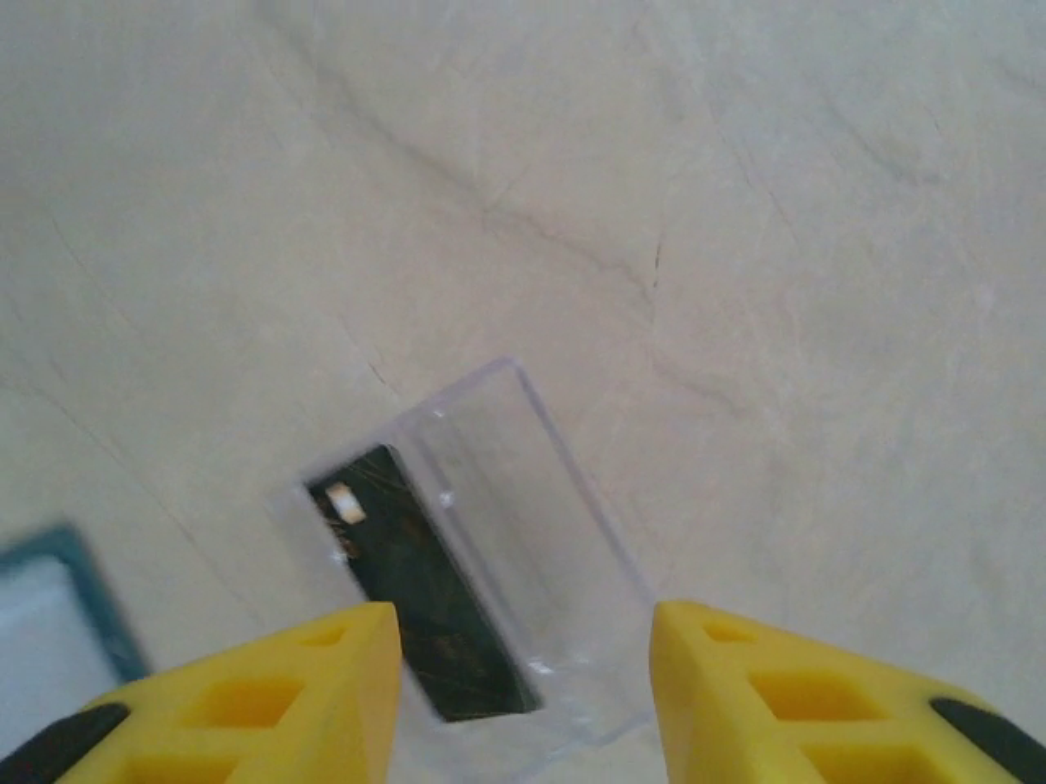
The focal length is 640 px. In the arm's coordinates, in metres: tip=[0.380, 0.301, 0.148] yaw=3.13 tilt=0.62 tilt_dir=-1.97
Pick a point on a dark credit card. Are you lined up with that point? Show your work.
Dark credit card: pixel (429, 608)
Spot straight below the gripper: (442, 555)
Offset right in the picture ≈ -0.003 m
Offset up in the picture ≈ -0.014 m
Picture right, in the arm's axes = (cos(yaw), sin(yaw)) = (cos(3.13), sin(3.13)) = (-1.000, 0.012)
Picture up, in the arm's axes = (-sin(yaw), cos(yaw)) = (-0.012, -1.000)
Move = offset right × picture right + offset up × picture up = -0.003 × (-1.000, 0.012) + (-0.014) × (-0.012, -1.000) = (0.003, 0.014) m
Target = tip + move = (0.380, 0.301) + (0.003, 0.014) = (0.383, 0.315) m
Distance to move = √(0.003² + 0.014²) = 0.014 m
Lined up (within 0.02 m)? 0.014 < 0.02, so yes
